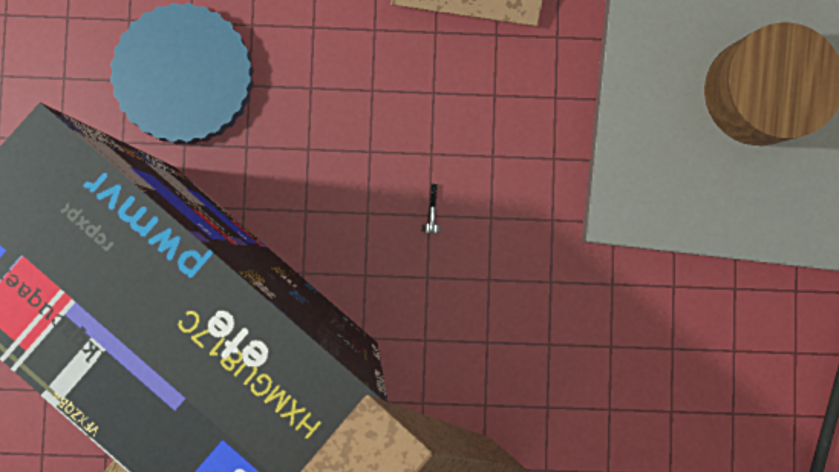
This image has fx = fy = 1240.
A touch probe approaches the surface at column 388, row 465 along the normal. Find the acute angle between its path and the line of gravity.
16°
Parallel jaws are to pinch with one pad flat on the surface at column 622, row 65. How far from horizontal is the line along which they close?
90°
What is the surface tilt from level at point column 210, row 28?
0°
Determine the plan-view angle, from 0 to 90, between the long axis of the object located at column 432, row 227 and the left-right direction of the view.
86°
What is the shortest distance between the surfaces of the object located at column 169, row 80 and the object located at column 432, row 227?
7 cm
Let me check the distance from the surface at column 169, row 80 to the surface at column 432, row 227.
11 cm
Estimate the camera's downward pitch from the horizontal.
87°
